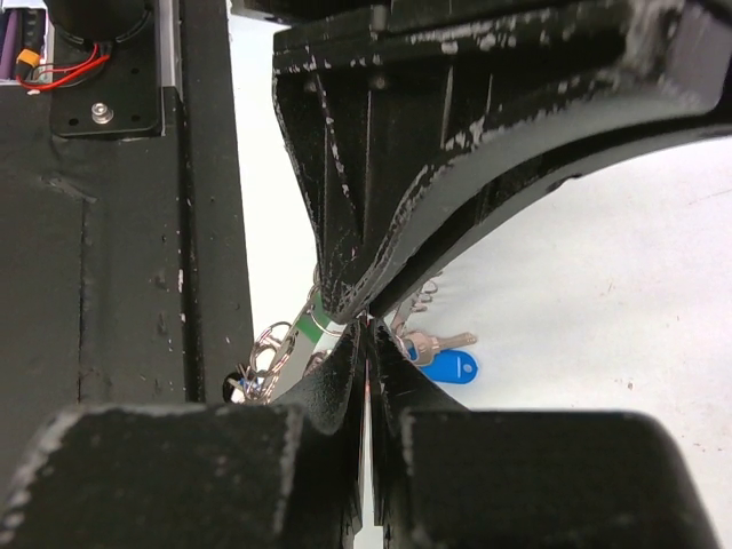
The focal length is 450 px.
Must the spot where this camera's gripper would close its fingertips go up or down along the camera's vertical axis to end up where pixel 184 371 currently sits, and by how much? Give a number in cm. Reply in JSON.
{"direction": "down", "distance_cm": 4.1}

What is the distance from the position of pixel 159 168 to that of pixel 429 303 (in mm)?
210

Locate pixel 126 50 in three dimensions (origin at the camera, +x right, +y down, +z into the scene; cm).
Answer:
(-18.2, -16.8, 32.9)

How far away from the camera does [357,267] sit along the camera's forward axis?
0.409 feet

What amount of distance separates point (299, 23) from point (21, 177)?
28.8 cm

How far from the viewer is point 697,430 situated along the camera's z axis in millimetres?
303

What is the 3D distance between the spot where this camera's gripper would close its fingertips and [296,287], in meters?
0.160

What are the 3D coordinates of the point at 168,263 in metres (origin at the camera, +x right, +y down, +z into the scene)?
(-0.133, -0.009, 0.293)

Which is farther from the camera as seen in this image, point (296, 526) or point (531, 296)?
point (531, 296)

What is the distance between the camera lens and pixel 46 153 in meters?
0.304

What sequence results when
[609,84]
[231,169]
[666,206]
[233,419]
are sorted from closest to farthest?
[233,419]
[609,84]
[231,169]
[666,206]

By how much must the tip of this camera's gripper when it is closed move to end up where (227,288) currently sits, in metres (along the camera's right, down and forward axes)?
(-0.095, -0.009, 0.150)

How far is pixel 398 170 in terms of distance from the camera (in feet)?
0.321

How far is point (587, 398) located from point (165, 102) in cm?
36.6

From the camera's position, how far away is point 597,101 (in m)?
0.064

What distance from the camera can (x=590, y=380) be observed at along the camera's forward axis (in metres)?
0.305

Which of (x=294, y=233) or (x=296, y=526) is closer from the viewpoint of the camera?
(x=296, y=526)

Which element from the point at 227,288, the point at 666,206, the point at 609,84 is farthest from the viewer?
the point at 666,206

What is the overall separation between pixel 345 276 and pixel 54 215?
26.1 centimetres

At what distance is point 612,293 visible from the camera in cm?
32.6

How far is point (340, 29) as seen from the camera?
0.092 metres

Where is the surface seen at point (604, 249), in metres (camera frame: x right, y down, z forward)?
(0.176, -0.021, 0.336)

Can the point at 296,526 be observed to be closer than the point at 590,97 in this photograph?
Yes

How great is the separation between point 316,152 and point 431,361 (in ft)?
0.629

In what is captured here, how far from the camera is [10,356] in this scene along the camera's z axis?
26.5cm

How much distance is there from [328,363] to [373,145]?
5.1 centimetres

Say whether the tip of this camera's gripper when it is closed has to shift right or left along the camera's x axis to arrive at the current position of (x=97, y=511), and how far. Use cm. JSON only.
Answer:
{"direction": "left", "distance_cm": 1.7}
